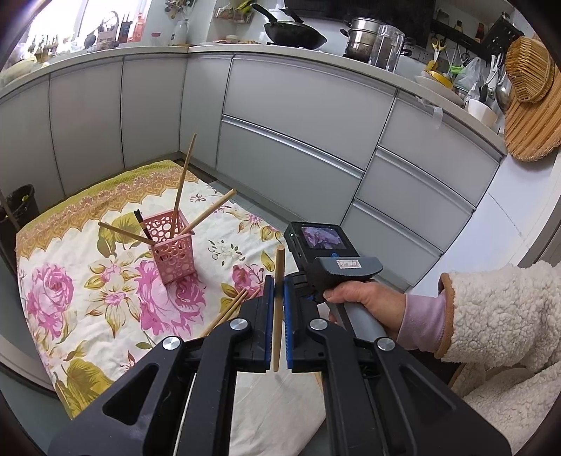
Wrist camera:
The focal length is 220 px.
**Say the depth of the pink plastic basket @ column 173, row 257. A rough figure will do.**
319 millimeters.

